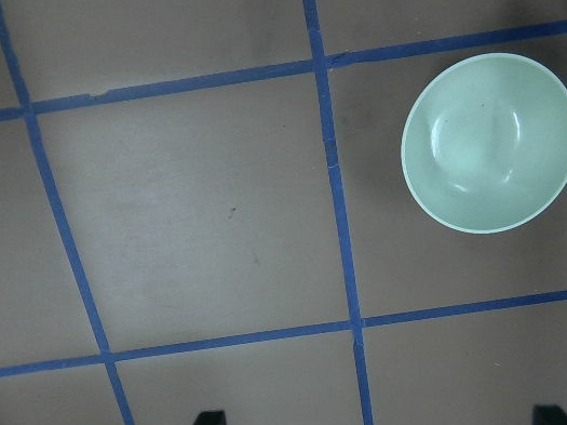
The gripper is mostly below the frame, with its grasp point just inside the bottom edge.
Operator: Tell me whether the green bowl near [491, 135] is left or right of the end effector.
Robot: right
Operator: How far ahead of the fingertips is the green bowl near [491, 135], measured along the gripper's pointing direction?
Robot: approximately 10.9 inches
